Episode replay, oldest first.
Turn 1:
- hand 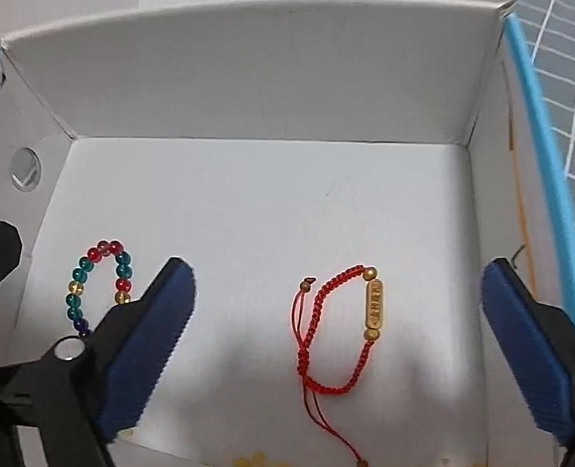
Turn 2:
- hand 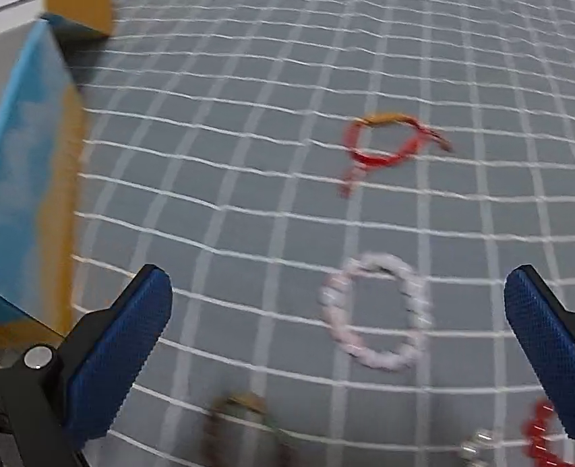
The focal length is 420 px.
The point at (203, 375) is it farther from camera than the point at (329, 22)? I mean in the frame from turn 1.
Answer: Yes
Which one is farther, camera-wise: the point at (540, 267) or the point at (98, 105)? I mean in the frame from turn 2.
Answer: The point at (98, 105)
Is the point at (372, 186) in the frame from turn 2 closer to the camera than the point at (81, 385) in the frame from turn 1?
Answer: No
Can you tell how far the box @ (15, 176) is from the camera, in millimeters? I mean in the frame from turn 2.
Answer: 221 millimeters
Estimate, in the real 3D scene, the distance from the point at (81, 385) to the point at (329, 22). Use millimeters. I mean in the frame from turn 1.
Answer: 191 millimeters
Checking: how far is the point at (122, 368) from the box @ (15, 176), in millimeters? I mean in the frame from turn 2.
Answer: 200 millimeters
